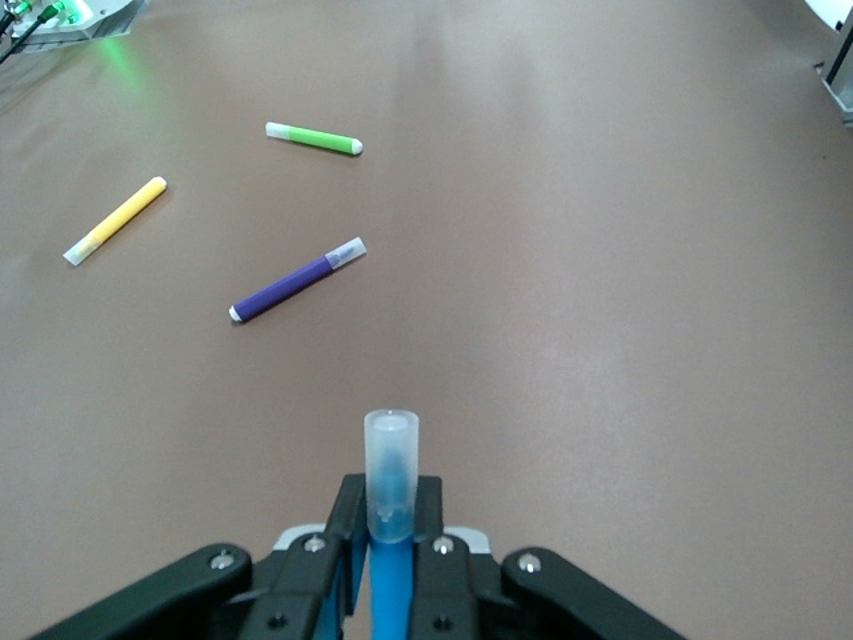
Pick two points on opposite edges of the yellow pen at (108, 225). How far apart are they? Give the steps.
Physical size: about 13.0 cm
Edges: (69, 260), (163, 179)
Size in the image = sqrt((163 - 69)^2 + (260 - 179)^2) = 124 px
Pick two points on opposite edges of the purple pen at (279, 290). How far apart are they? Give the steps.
Physical size: about 13.0 cm
Edges: (232, 317), (363, 244)
Size in the image = sqrt((363 - 232)^2 + (317 - 244)^2) = 150 px
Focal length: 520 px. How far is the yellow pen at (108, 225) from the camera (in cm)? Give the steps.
Depth = focal length * physical size / size in the image = 520 * 13.0 / 124 = 54.5 cm
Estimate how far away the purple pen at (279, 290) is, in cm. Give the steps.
Depth = focal length * physical size / size in the image = 520 * 13.0 / 150 = 45.1 cm
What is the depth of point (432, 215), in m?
0.483
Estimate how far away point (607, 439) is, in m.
0.339
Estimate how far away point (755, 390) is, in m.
0.339
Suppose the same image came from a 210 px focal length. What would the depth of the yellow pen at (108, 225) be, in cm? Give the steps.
Depth = focal length * physical size / size in the image = 210 * 13.0 / 124 = 22.0 cm
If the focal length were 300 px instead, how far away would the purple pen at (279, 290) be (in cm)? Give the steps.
Depth = focal length * physical size / size in the image = 300 * 13.0 / 150 = 26.0 cm
